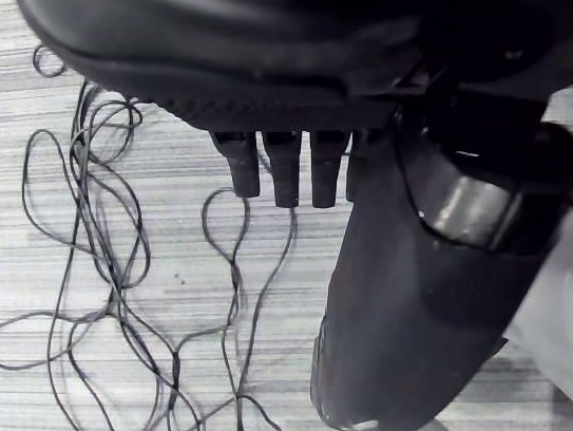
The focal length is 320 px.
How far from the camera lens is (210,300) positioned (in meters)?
0.618

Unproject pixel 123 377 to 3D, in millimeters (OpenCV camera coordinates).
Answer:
(-313, 316, 640)

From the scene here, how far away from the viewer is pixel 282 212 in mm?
602

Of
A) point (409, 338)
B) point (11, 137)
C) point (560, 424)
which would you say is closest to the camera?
point (409, 338)

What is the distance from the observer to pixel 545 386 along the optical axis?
1.737 feet

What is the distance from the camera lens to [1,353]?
68.2 cm

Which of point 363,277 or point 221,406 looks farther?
point 221,406

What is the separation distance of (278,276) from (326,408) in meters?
0.511

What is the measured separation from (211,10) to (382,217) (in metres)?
0.043

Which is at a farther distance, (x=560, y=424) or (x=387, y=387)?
(x=560, y=424)

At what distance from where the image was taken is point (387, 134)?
0.194ft

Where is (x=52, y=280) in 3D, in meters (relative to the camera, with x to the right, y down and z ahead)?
(-0.451, 0.128, 0.663)

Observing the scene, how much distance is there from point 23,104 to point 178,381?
61.9 centimetres

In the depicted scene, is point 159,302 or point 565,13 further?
point 159,302

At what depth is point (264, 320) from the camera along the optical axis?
23.76 inches

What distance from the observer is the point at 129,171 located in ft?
2.113

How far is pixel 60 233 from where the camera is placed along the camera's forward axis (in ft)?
2.170

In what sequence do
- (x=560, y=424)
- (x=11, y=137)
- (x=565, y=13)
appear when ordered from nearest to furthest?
(x=565, y=13) < (x=560, y=424) < (x=11, y=137)

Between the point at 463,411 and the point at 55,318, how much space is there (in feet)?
2.654

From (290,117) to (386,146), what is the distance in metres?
0.020

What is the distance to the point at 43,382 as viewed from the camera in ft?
2.187

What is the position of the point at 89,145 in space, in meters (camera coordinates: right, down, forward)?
(-0.344, -0.121, 0.607)
